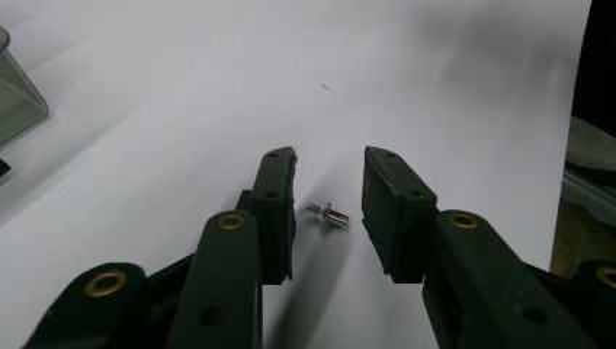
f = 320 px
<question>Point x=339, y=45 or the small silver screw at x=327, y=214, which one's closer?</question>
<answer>small silver screw at x=327, y=214</answer>
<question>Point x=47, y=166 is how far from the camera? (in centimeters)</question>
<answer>11.2</answer>
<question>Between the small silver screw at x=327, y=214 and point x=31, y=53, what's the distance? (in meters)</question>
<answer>0.146</answer>
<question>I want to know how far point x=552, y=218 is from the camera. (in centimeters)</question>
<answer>14.1</answer>
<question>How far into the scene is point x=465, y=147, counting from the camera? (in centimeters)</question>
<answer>15.4</answer>
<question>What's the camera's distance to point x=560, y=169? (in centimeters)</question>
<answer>15.8</answer>
